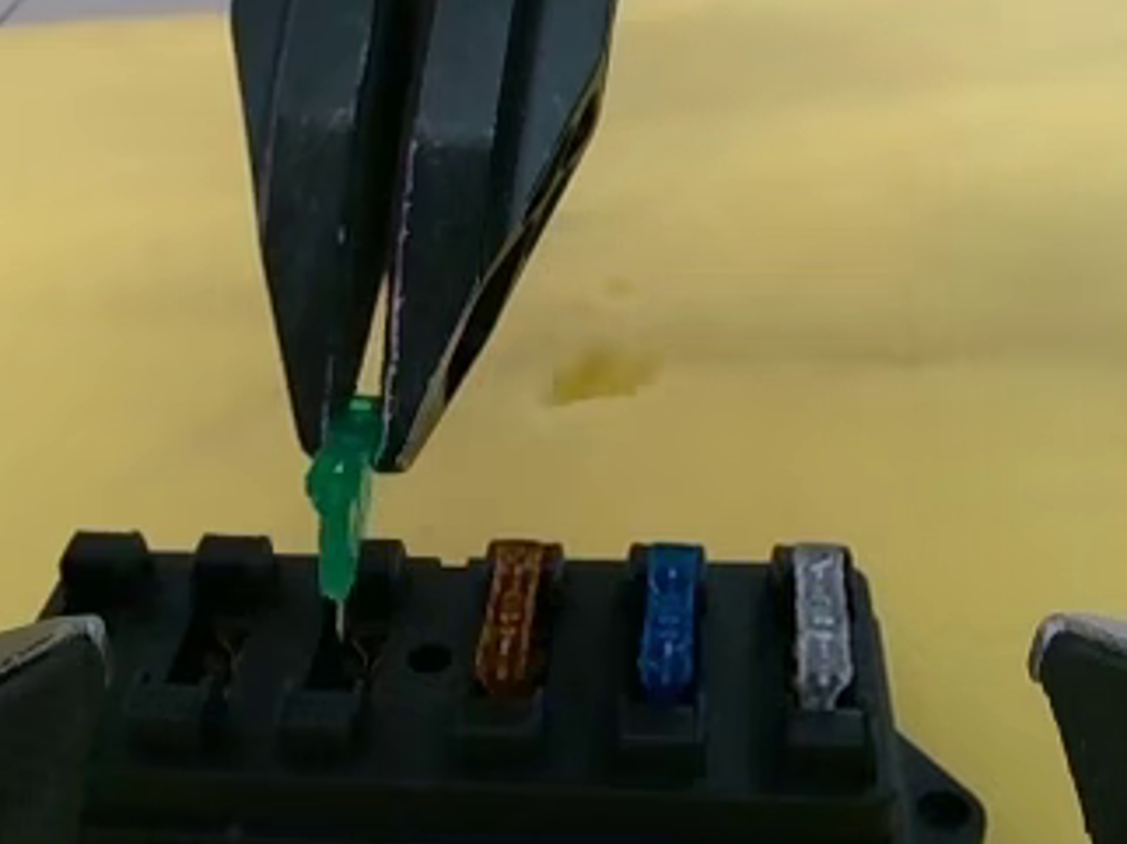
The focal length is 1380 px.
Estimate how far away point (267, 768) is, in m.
0.13
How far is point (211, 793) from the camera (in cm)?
13.2
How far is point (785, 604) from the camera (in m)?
0.14
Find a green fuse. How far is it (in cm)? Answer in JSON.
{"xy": [341, 509], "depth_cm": 12.4}
